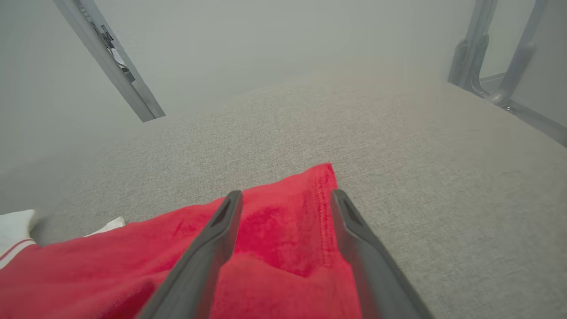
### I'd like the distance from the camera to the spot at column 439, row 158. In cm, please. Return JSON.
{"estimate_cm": 18.2}

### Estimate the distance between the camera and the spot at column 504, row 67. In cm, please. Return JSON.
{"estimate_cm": 72.9}

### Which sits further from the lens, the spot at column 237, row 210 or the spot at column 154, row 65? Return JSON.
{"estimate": "spot at column 154, row 65"}

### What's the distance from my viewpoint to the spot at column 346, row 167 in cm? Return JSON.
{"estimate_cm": 19.1}

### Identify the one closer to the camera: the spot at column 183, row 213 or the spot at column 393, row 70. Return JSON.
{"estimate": "spot at column 183, row 213"}

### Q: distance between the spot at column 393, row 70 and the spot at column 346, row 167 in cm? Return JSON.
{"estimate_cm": 22.9}

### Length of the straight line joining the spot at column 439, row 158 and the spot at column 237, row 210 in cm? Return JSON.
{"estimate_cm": 17.8}

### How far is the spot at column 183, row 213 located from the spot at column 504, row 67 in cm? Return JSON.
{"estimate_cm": 110.8}

